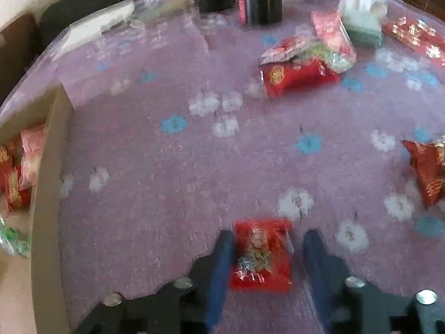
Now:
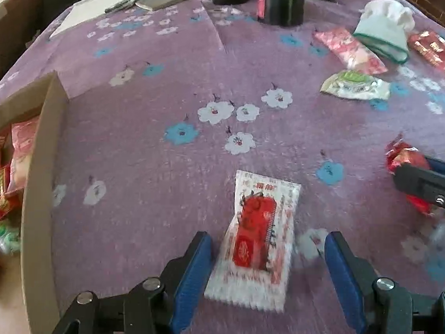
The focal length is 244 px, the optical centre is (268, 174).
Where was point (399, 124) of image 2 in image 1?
[376, 101]
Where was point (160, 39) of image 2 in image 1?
[153, 52]
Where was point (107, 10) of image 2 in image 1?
[103, 31]
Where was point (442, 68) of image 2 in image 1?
[421, 50]
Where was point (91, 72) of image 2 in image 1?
[92, 85]
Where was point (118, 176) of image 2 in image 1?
[119, 164]
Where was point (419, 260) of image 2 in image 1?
[407, 216]
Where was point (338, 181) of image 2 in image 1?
[316, 150]
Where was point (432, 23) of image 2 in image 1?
[411, 11]
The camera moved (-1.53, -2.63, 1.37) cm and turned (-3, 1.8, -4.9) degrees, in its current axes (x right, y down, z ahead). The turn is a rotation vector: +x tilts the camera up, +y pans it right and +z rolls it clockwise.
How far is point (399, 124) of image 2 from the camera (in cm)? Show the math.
Same point in image 1: (376, 101)
Lens distortion: too large to triangulate
Estimated depth ≈ 18.7 cm
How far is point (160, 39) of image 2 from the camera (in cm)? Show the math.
Same point in image 1: (153, 52)
Lens distortion: too large to triangulate
Estimated depth ≈ 23.1 cm
